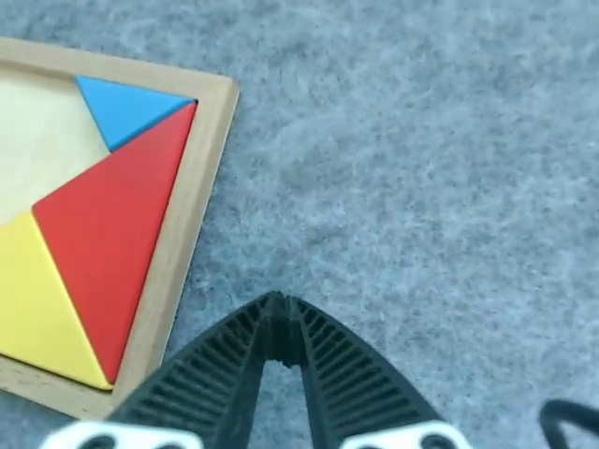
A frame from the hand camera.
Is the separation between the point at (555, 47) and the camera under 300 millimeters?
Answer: yep
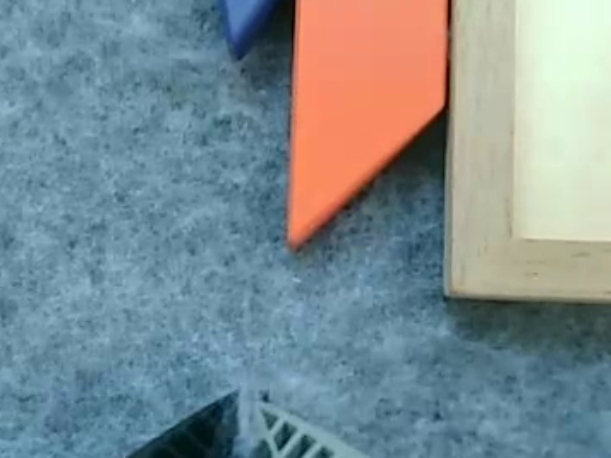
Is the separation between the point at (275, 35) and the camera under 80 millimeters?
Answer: nope
